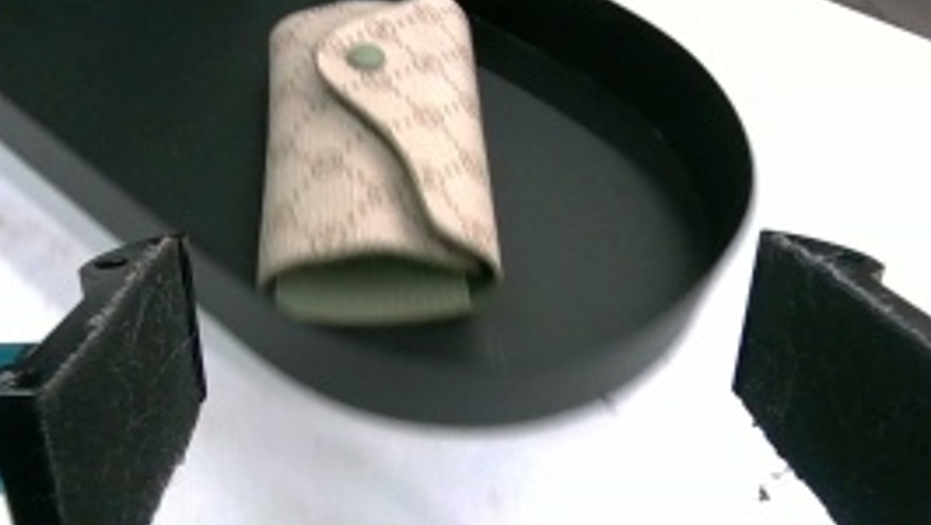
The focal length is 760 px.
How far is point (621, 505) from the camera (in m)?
0.174
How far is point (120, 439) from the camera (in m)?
0.085
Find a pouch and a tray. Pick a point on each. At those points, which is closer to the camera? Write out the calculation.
Pouch: at (376, 166), depth ≈ 19.1 cm
Tray: at (649, 148), depth ≈ 24.0 cm
Depths: 19.1 < 24.0
Answer: pouch
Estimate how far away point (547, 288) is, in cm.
20.7
